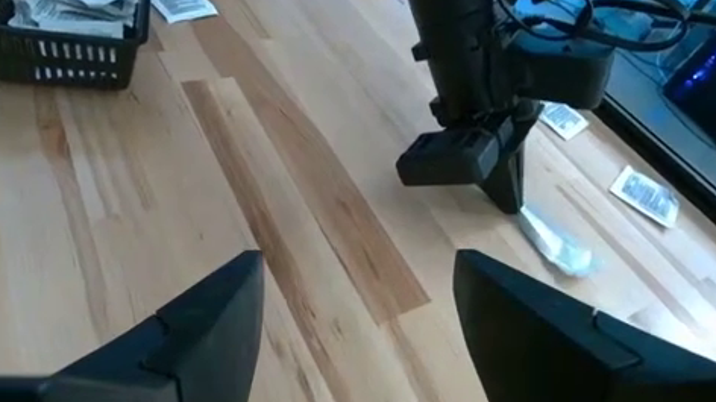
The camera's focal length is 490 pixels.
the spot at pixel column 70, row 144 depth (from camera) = 301mm.
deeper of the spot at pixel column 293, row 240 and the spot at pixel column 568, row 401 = The spot at pixel column 293, row 240.
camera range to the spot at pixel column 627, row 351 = 66mm.
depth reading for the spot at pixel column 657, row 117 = 2613mm.
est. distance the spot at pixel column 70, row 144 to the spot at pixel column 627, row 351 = 327mm.
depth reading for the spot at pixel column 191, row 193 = 308mm.
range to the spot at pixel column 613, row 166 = 482mm.
